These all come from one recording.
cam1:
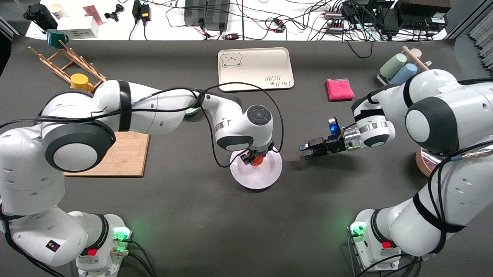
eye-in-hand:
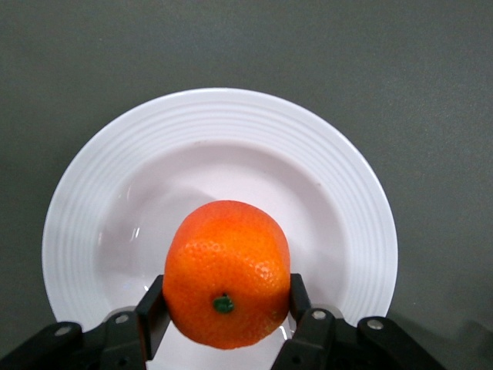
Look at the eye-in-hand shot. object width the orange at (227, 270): 2.2 inches
